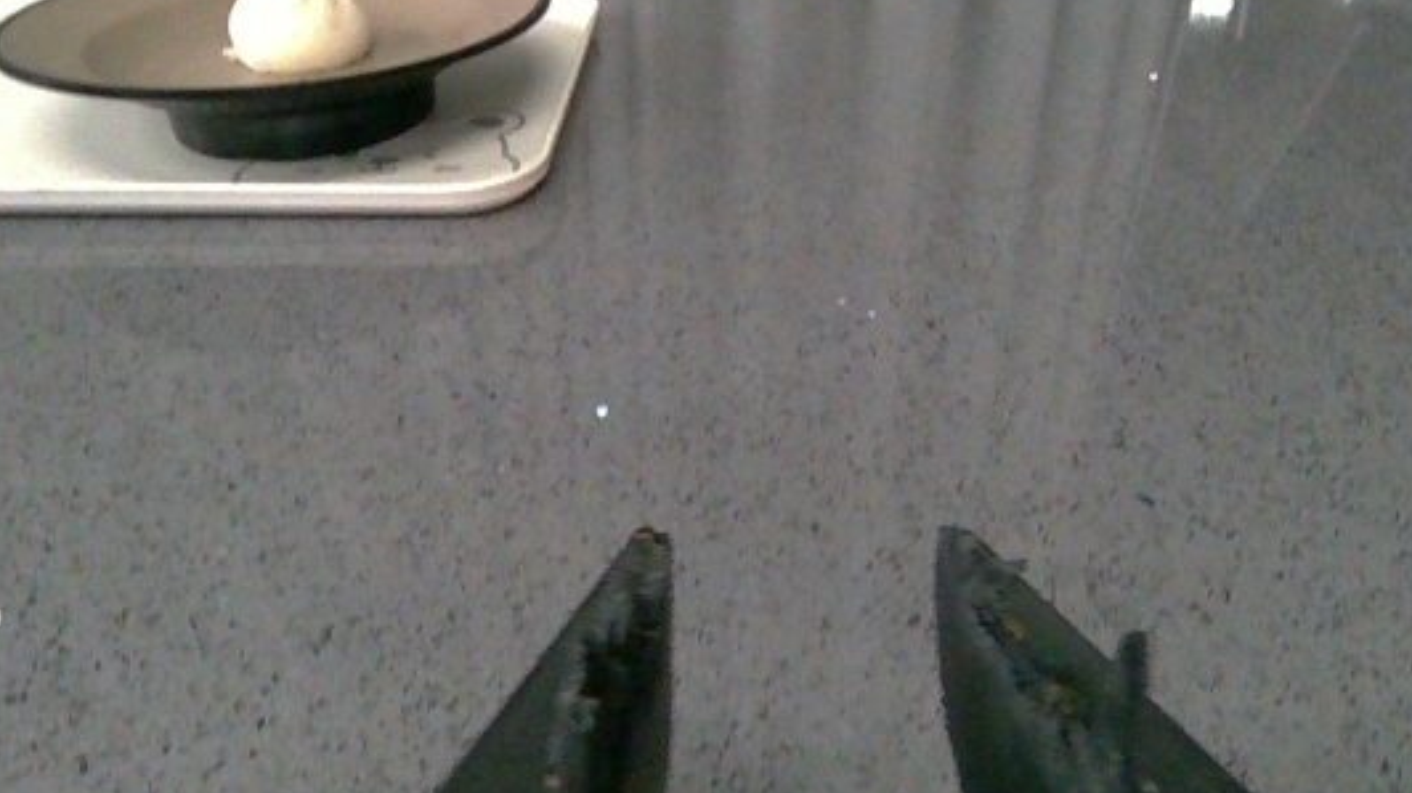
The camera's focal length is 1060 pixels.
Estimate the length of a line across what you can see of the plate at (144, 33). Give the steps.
Real size: about 18.1 cm
Edges: (16, 78), (518, 32)
Size in the image = sqrt((518 - 16)^2 + (78 - 32)^2) = 504 px
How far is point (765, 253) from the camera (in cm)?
36.4
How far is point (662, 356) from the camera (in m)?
0.312
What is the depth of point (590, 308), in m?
0.334
